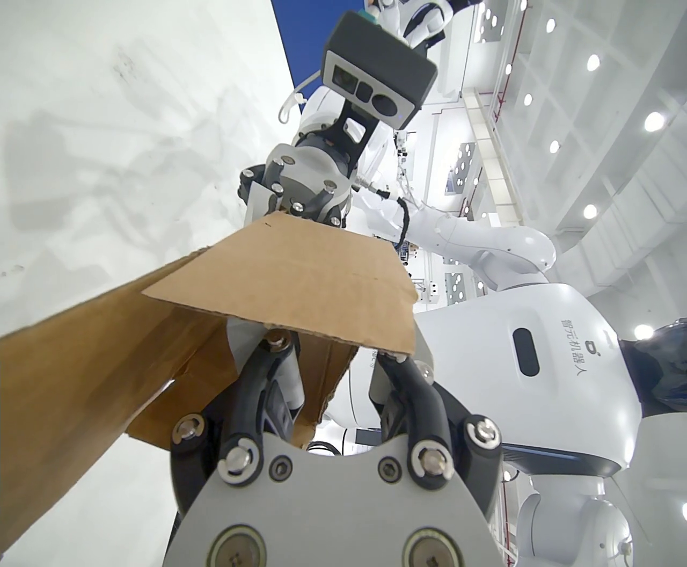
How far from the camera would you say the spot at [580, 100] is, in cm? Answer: 389.5 centimeters.
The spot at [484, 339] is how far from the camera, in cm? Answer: 38.7 centimeters.
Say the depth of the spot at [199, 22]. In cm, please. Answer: 27.7 centimeters.
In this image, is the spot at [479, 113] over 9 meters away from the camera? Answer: No.
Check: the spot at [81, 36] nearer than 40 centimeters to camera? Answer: Yes.
